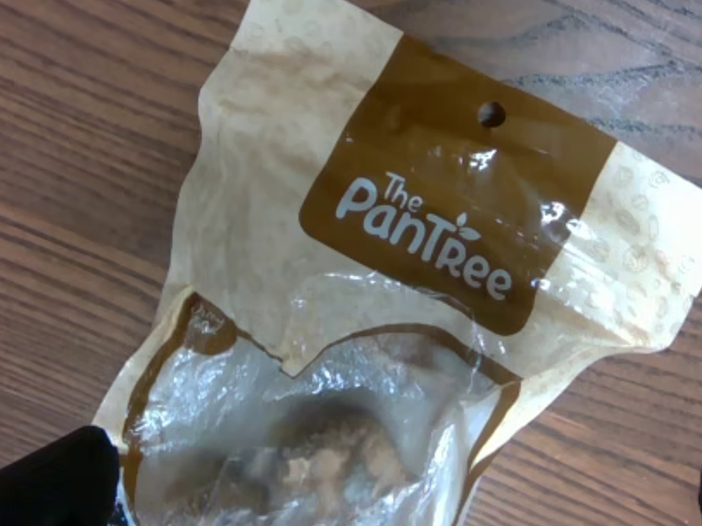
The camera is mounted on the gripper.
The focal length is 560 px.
camera range to pixel column 280, row 64: 16.4 cm
estimated depth of pixel column 57, row 4: 17.6 cm
camera proximity pixel column 256, row 100 vs pixel column 156, row 464: pixel column 256, row 100
viewer distance to pixel column 319, row 83: 16.1 cm
